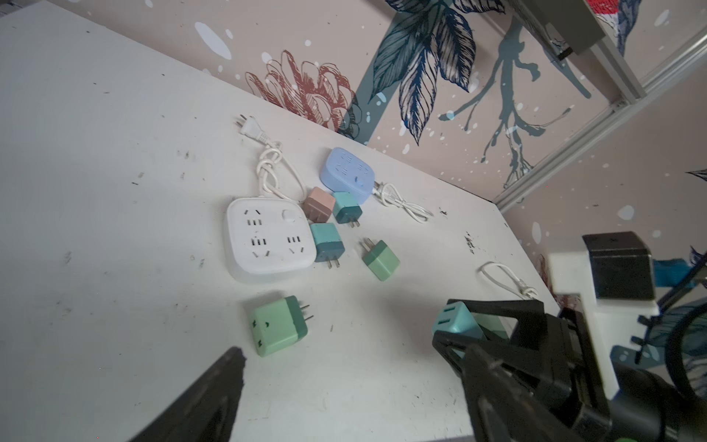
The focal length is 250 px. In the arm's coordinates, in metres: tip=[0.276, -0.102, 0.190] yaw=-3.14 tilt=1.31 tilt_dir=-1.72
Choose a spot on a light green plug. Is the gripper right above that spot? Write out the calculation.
Light green plug: at (277, 325)
Going straight down, the gripper lands at: (239, 429)
Error right in the image ≈ 0.008 m
Error up in the image ≈ 0.071 m
Image right, in the arm's axes = (cos(yaw), sin(yaw)) = (cos(-3.14), sin(-3.14)) = (-1.000, -0.002)
Image up, in the arm's axes = (-sin(yaw), cos(yaw)) = (0.002, -1.000)
Move = error right * image right + error up * image up = 0.008 * (-1.000, -0.002) + 0.071 * (0.002, -1.000) = (-0.008, -0.071) m
New position = tip + move = (0.276, -0.102) + (-0.008, -0.071) = (0.268, -0.173) m
Distance to move = sqrt((-0.008)^2 + (-0.071)^2) = 0.071 m
Lined up (within 0.02 m)? 0.071 >= 0.02, so no
